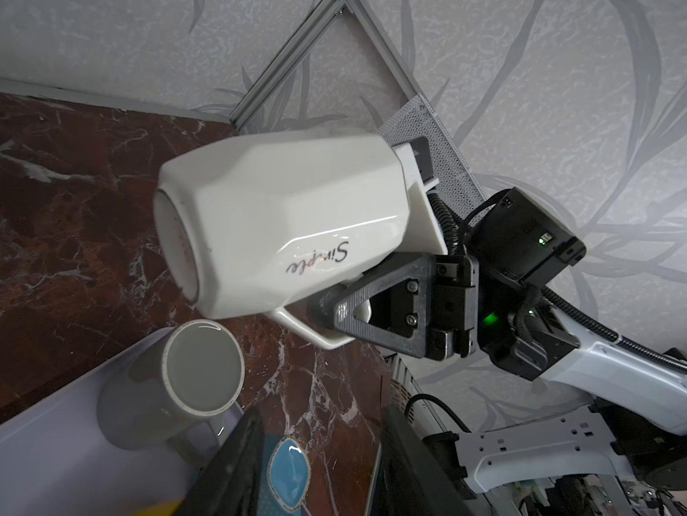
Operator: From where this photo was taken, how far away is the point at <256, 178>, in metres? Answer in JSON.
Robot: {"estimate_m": 0.108}
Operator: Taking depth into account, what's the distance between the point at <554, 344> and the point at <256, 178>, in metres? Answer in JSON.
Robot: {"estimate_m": 0.300}
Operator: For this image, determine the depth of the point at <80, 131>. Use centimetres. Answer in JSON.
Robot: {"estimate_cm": 35.8}
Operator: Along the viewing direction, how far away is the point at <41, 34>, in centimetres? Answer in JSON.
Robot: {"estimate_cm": 32.1}
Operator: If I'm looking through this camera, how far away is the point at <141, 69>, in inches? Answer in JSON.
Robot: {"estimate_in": 17.7}
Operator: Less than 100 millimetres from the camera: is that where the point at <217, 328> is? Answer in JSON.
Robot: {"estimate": false}
